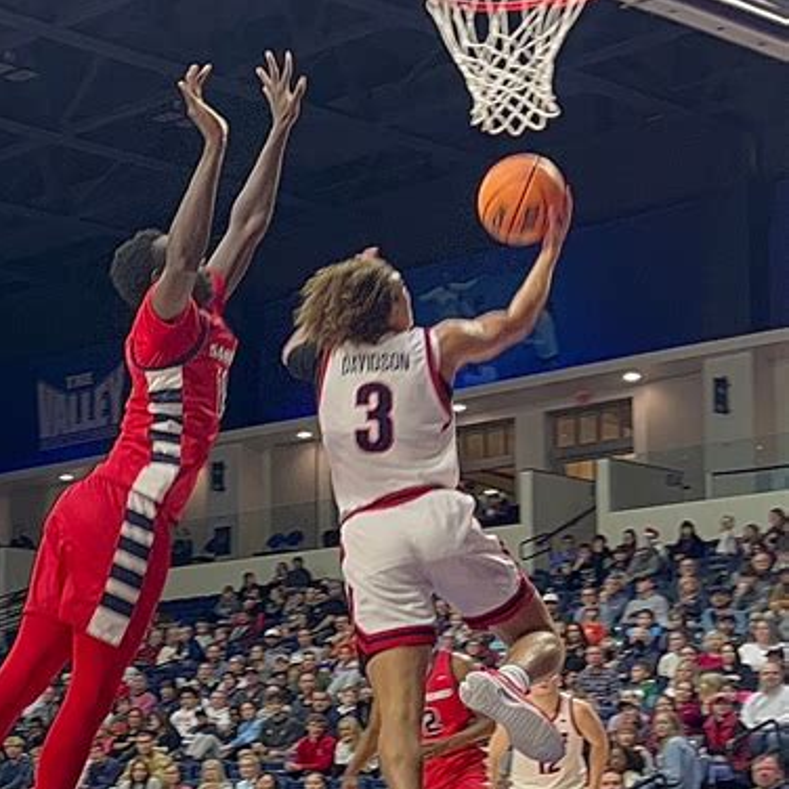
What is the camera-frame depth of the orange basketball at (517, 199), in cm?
641.4
